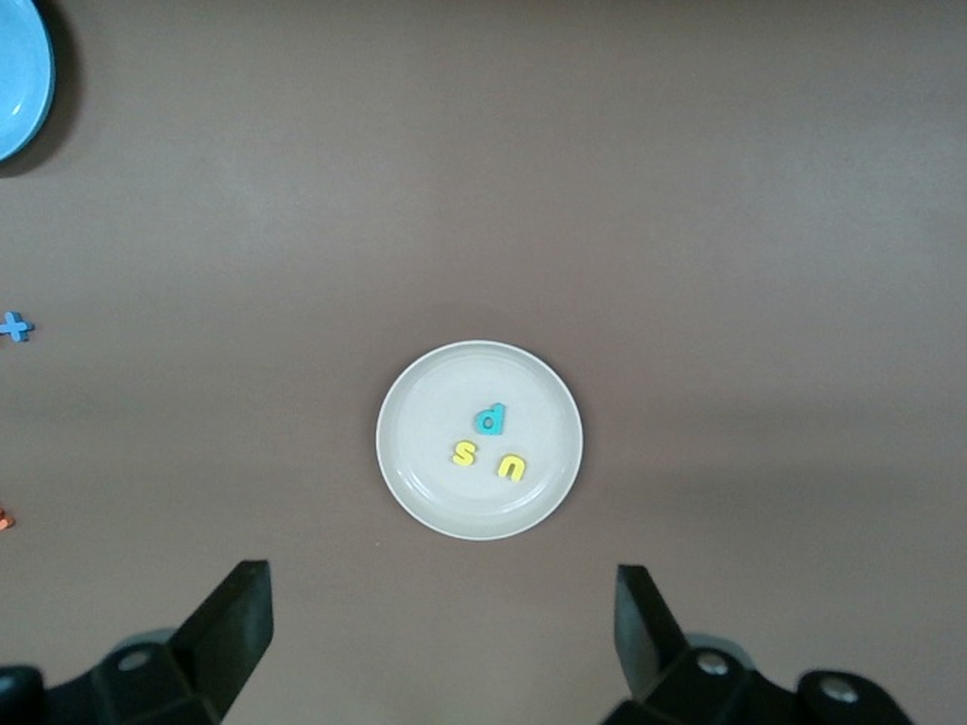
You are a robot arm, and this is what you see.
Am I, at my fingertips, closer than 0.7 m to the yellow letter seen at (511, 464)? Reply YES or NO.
YES

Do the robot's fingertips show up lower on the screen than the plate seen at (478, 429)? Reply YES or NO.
YES.

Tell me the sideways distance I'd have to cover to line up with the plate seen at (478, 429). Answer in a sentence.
The left-right offset of the plate seen at (478, 429) with respect to the end effector is 0.006 m to the right.

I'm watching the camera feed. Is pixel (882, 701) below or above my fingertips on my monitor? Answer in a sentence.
In the 2D image, pixel (882, 701) is below the fingertips.

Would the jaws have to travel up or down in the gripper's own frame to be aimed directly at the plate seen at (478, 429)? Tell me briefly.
You'd move down.

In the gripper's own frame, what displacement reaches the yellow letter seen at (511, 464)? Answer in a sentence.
Shift 0.038 m to the right, 0.086 m down and 0.407 m forward.

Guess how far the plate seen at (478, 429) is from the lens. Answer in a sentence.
The camera is separated from the plate seen at (478, 429) by 0.577 m.

